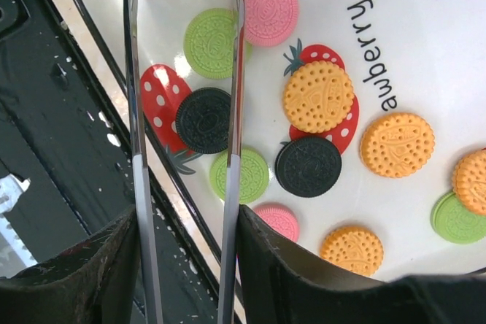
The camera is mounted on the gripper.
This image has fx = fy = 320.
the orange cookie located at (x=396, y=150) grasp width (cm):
5.0
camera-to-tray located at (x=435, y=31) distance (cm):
20.9
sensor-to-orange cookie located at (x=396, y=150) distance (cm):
22.2
